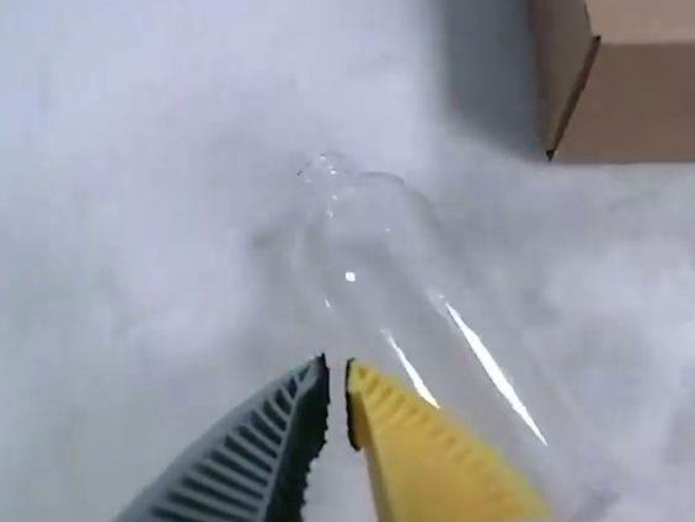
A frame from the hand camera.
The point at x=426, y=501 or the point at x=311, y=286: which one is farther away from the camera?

The point at x=311, y=286

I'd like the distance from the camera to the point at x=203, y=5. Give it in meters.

~0.211 m

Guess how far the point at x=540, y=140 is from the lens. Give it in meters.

~0.182 m

